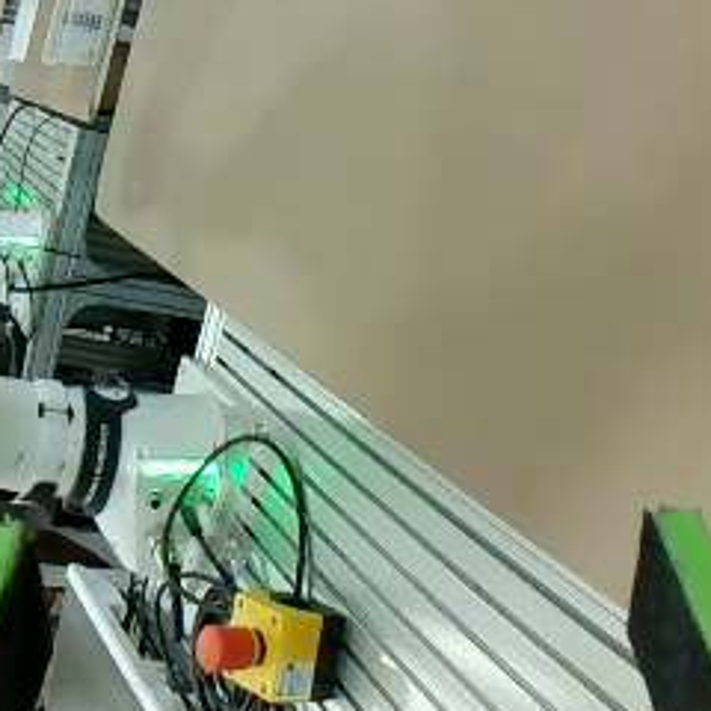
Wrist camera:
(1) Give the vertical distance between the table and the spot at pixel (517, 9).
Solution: 0.00 m.
